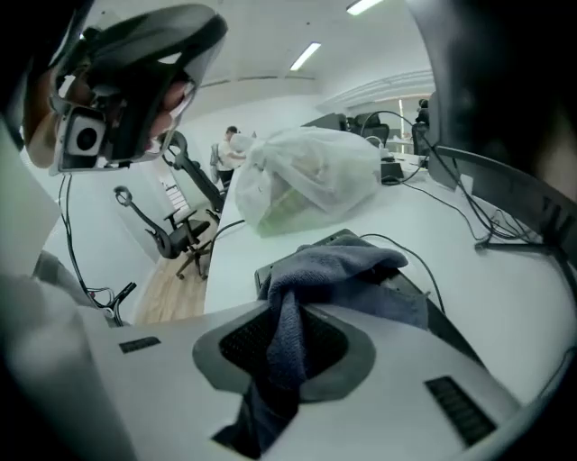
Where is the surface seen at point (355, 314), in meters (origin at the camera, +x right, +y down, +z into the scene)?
(0.042, 0.051, 0.072)

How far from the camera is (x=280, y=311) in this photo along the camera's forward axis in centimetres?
9.4

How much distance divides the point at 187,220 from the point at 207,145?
317.5 cm

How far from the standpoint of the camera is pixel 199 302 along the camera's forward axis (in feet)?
3.310

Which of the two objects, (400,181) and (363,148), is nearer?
(363,148)

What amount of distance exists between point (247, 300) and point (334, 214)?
7.29 inches

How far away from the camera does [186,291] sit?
1.149 m

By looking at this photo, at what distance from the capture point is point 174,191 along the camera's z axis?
280.0 cm

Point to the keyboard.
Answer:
[414, 293]

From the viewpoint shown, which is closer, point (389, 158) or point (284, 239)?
point (284, 239)

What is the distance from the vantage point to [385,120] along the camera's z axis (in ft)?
7.396

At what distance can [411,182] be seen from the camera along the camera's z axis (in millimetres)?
297

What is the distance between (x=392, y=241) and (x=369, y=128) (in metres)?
1.857

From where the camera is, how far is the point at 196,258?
1315 mm

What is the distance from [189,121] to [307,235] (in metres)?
4.391

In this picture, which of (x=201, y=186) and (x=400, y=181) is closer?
(x=400, y=181)

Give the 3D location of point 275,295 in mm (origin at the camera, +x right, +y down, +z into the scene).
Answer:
(-10, 47, 96)

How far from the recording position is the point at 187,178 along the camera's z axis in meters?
3.012

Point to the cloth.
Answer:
(334,269)
